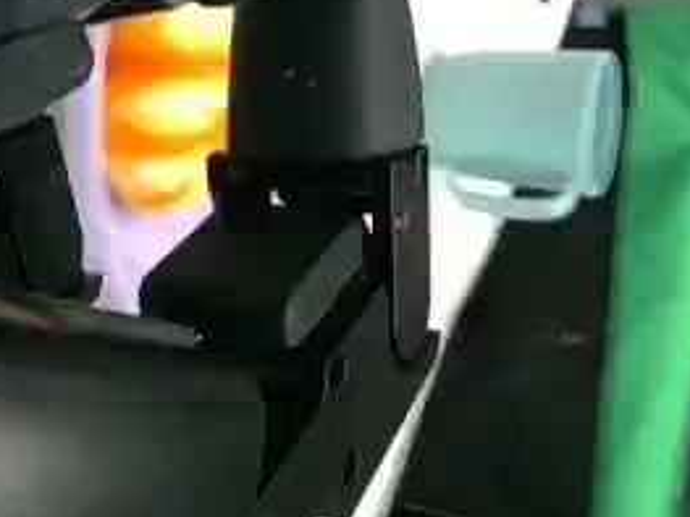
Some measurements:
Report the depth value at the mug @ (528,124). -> 54 centimetres or so.
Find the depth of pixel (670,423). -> It's 96 centimetres away.
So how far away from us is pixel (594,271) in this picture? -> It's roughly 102 centimetres from the lens.
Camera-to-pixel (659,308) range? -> Maybe 100 centimetres.
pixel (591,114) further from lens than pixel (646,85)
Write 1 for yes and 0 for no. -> 0
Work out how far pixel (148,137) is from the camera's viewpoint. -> Roughly 29 centimetres.
